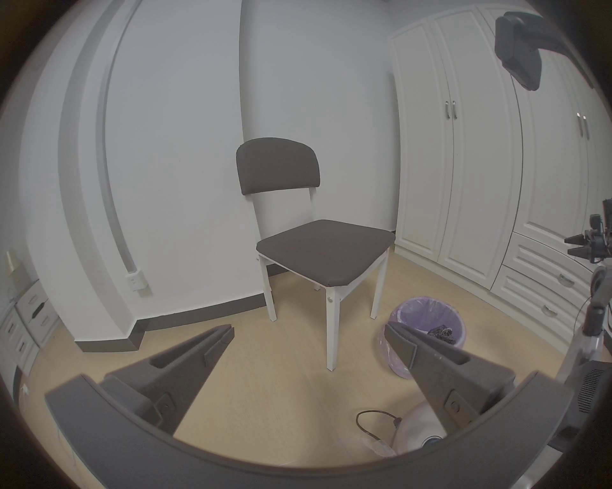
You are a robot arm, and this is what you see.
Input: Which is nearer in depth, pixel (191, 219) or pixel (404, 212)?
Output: pixel (191, 219)
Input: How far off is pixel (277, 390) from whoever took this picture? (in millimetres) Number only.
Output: 455
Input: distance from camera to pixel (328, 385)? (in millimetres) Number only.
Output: 464
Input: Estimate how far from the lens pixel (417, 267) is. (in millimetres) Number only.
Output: 1070
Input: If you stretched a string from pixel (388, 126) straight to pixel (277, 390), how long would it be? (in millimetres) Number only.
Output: 1821
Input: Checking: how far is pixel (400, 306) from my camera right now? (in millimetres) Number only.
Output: 478
